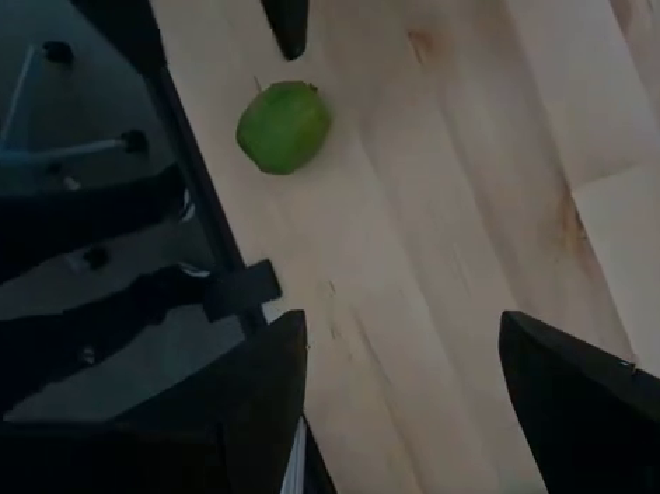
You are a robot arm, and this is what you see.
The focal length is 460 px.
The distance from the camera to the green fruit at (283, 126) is 24cm.
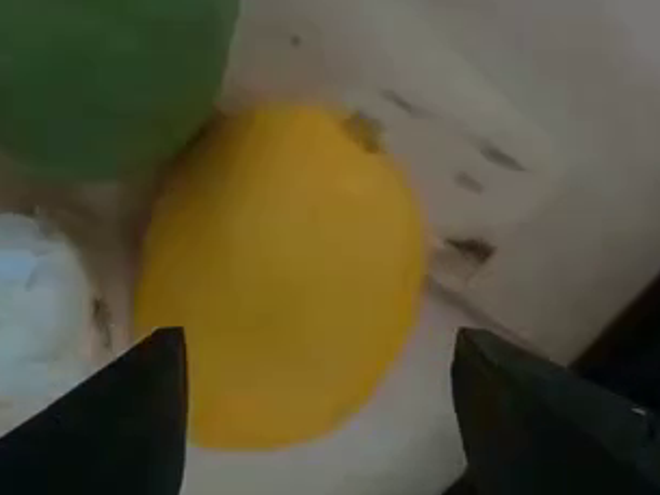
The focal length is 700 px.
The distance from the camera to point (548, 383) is 9cm.
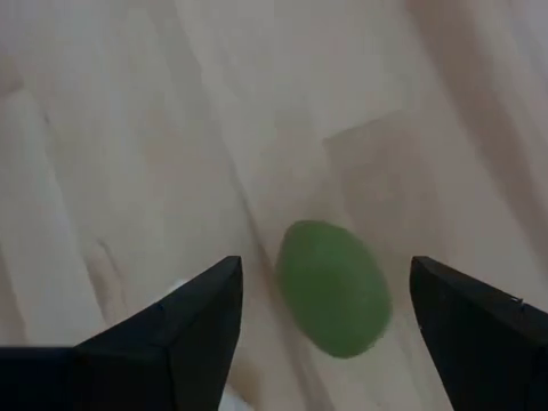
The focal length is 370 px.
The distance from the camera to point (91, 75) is 20cm.
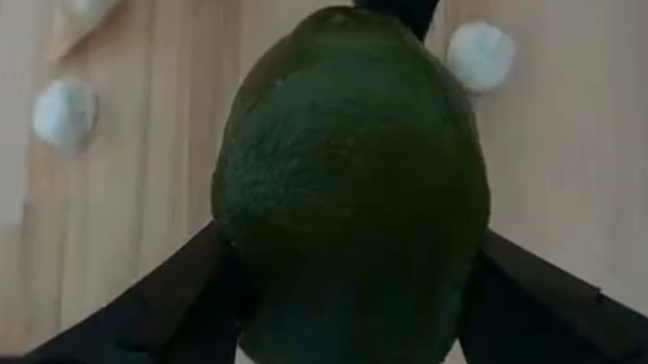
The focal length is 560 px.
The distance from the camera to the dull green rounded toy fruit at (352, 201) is 9cm.
